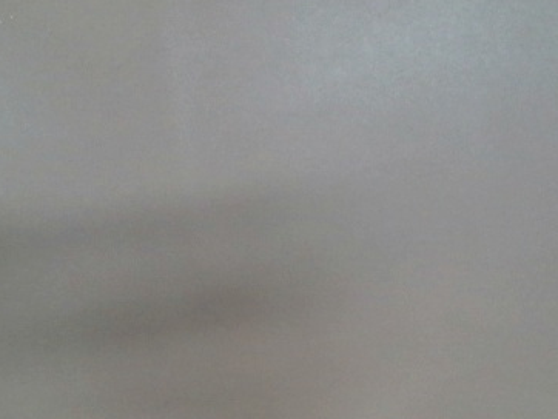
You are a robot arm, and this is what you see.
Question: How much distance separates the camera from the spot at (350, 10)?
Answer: Close to 58 cm.

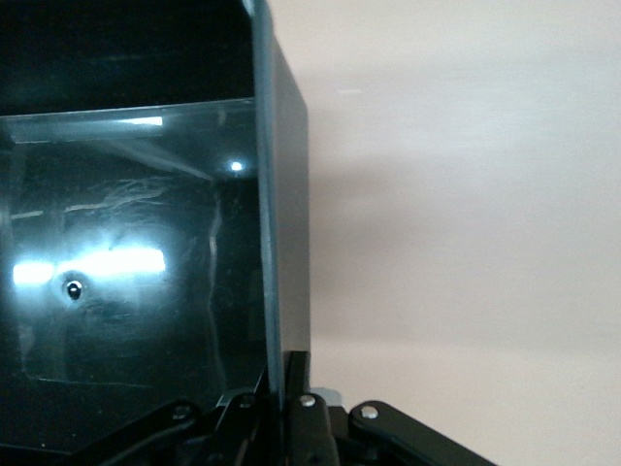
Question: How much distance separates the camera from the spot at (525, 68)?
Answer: Close to 33 cm.

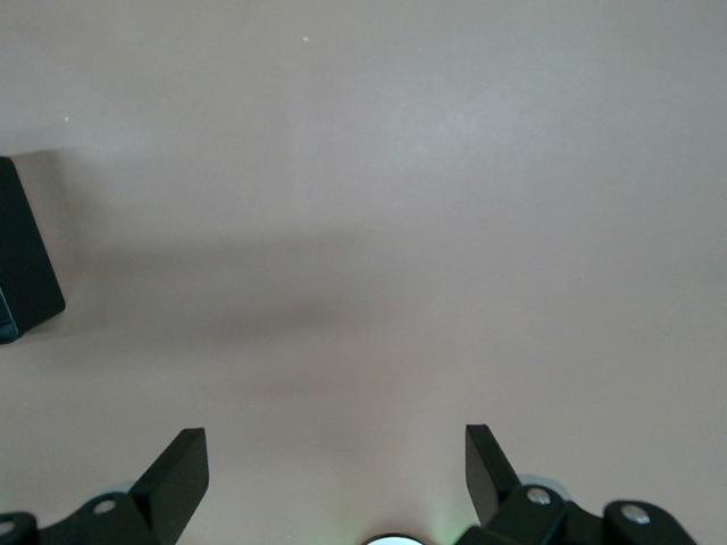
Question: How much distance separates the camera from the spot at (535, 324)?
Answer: Close to 62 cm.

